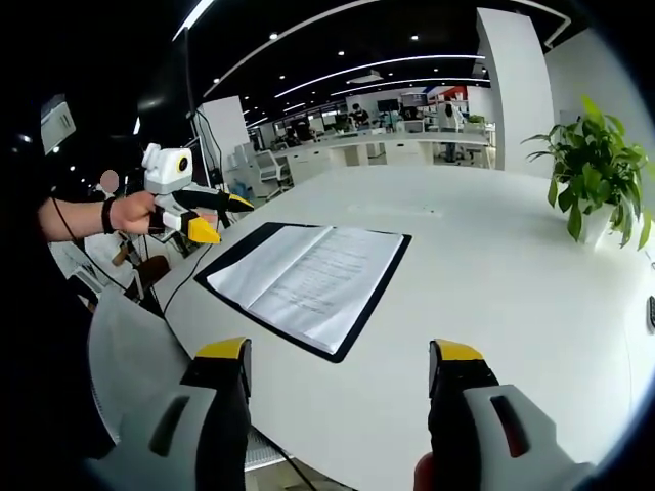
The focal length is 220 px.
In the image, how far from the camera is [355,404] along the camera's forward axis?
19.5cm

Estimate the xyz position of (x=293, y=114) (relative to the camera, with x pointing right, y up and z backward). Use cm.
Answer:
(-121.6, 386.5, -517.0)

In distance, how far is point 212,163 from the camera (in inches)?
147.61

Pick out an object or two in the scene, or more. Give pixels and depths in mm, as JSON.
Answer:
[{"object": "folder", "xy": [308, 270], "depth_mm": 410}]

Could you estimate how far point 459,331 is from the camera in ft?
0.784

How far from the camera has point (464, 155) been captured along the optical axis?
3.455 meters

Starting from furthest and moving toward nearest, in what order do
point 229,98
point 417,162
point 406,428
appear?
point 229,98 > point 417,162 > point 406,428

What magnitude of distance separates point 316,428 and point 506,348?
0.249m

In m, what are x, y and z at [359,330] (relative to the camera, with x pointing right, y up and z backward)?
(0.032, -0.111, -0.282)

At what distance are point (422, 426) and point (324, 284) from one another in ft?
0.878

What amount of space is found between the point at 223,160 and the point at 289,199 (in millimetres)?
3979

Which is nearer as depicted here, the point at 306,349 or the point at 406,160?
the point at 306,349

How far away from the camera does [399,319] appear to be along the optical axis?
28.4 cm

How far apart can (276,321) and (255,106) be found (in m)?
6.322

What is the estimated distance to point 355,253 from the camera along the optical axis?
1.416 ft

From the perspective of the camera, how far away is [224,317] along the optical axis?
0.353 meters

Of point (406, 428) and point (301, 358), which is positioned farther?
point (301, 358)

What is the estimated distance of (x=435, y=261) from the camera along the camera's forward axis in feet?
1.209
